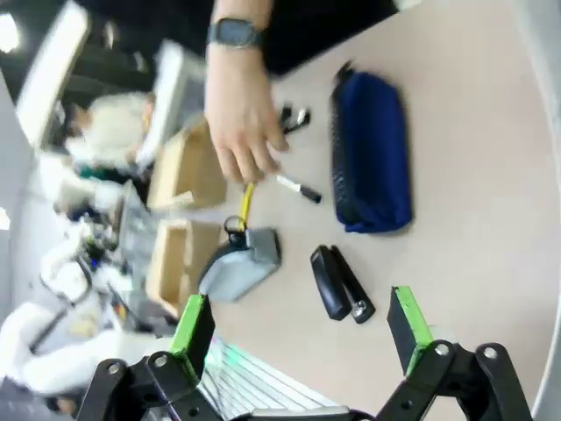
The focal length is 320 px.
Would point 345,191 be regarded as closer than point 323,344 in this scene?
Yes

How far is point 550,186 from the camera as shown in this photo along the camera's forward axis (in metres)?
0.23

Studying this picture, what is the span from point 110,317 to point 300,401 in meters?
2.63

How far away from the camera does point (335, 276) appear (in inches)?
16.24

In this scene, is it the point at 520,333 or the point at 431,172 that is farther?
the point at 431,172

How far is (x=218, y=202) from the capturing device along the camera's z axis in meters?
0.80

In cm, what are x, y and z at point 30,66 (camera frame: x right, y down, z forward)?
(-352.4, -211.7, 310.9)

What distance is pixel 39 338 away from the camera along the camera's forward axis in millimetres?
766

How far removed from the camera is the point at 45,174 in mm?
4995

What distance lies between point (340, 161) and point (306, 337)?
283mm

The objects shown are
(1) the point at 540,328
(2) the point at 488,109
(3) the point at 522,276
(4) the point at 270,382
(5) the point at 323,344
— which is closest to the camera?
(1) the point at 540,328

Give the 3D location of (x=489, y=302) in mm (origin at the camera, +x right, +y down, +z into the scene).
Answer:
(214, 87, 271)

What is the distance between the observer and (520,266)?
25.0cm

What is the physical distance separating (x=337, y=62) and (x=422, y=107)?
0.724 feet

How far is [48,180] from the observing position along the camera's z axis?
510.0cm

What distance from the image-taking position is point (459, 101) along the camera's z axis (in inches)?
12.88

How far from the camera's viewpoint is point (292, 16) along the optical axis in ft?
1.77

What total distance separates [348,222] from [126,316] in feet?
7.83

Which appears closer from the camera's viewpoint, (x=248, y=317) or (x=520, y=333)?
(x=520, y=333)

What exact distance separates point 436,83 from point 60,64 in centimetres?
479.7

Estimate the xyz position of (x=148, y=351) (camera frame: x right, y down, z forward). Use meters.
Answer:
(-0.413, 0.419, 0.877)

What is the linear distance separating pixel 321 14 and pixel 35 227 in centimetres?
676.9

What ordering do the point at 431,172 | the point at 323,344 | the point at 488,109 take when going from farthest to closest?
1. the point at 323,344
2. the point at 431,172
3. the point at 488,109
